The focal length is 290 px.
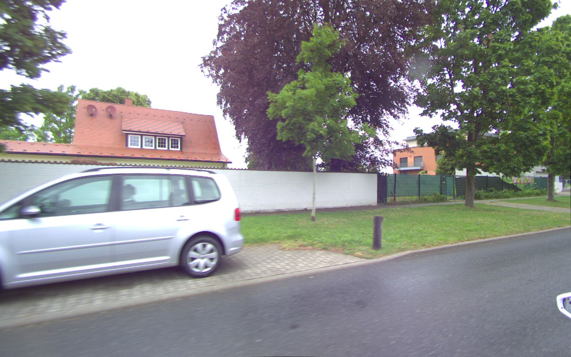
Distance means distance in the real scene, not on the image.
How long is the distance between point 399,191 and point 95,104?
27.2 meters

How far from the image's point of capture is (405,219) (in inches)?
421

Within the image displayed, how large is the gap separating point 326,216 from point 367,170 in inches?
342

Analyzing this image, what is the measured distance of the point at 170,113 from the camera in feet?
99.4

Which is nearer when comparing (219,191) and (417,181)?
(219,191)

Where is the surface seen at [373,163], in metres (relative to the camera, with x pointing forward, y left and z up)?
(17.66, -5.17, 1.01)

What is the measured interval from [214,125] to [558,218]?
93.7ft

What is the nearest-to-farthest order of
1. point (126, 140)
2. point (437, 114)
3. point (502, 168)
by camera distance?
point (502, 168) < point (437, 114) < point (126, 140)

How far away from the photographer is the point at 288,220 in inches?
394

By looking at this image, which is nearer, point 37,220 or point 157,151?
point 37,220

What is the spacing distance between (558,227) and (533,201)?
40.9 feet

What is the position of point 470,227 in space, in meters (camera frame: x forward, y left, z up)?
(8.90, -5.54, -1.37)

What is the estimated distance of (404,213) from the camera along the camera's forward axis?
488 inches

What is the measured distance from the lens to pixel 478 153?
1399cm

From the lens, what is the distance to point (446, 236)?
7.44 meters

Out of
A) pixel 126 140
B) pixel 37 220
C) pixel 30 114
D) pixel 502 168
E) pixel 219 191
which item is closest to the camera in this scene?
pixel 37 220

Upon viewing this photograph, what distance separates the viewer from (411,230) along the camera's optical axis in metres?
8.06

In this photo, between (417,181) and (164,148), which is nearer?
(417,181)

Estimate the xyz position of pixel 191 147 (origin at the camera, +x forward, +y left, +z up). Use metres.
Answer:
(28.77, 9.46, 3.11)

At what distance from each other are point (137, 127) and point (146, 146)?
1830 mm

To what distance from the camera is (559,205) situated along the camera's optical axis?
18.5 metres

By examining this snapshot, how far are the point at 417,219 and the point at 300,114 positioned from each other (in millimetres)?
5770

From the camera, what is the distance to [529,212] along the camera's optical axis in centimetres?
1363
